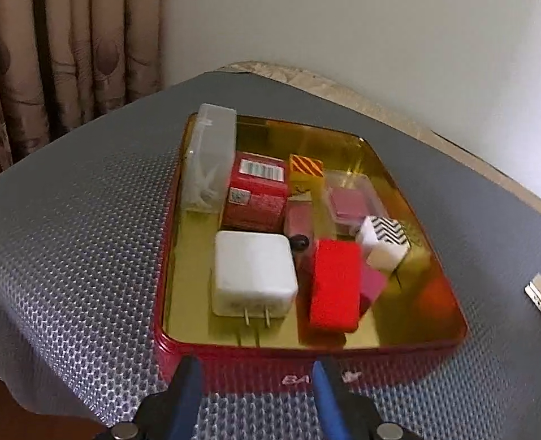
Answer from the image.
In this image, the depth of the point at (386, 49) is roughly 53.1 cm.
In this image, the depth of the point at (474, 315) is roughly 25.5 cm.
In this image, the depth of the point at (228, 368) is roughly 15.3 cm.
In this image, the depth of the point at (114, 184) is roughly 29.5 cm.
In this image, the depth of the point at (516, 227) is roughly 37.9 cm.
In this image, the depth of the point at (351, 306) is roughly 20.6 cm.
